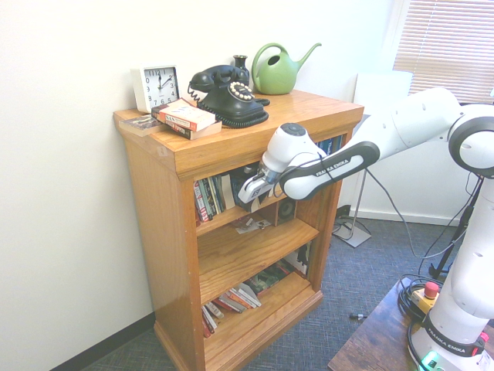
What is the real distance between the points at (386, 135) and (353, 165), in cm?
9.2
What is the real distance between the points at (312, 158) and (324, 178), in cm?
9.4
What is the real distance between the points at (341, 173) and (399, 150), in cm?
13.3
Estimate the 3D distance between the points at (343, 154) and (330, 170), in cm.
4.8
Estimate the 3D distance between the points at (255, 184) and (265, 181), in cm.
4.5
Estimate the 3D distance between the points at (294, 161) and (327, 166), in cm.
11.2
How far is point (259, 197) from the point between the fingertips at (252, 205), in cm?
4.0
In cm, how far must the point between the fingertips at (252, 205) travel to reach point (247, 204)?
5.1
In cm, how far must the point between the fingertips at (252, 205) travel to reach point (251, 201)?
7.9
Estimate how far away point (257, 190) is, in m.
0.93
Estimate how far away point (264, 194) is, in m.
1.04
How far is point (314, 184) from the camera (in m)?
0.75
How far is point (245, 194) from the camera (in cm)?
91.0
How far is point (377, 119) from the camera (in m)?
0.68
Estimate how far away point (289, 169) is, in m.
0.77
